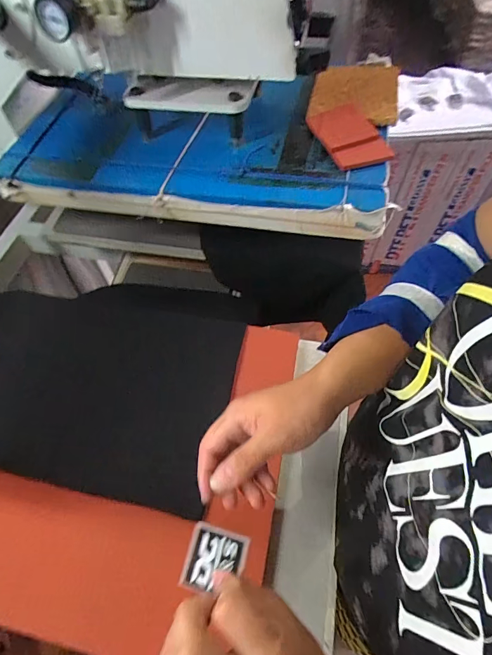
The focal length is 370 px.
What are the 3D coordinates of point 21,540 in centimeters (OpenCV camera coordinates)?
(-25.5, 24.1, 40.0)

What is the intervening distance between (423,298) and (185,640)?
0.31 m

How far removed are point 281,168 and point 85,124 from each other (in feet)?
1.10

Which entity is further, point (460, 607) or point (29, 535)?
point (29, 535)

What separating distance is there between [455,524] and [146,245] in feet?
2.01

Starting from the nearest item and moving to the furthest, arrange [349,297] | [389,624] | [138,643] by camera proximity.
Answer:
[389,624]
[138,643]
[349,297]

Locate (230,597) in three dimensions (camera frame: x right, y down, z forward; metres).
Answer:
(-0.010, 0.170, 0.226)

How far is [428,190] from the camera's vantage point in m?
1.40

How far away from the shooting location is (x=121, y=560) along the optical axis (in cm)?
39.3

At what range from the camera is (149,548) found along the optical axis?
40.0 cm

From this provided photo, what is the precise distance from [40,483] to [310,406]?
0.35 meters

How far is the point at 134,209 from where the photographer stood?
57.7 centimetres

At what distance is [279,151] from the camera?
572 millimetres

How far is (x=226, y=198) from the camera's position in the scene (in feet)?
1.70

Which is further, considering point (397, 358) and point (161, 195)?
point (161, 195)

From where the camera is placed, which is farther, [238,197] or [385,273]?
[385,273]

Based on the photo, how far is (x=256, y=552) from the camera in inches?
15.83

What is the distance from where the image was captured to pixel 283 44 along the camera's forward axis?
456 millimetres

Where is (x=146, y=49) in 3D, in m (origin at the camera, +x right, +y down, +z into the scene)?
(-0.130, -0.362, 0.482)

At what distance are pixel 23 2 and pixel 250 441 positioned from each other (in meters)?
0.62

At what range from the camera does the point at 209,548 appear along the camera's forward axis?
0.883 ft

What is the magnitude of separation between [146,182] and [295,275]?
306mm

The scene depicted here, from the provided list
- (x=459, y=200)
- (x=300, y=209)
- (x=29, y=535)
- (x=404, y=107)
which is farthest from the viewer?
(x=459, y=200)
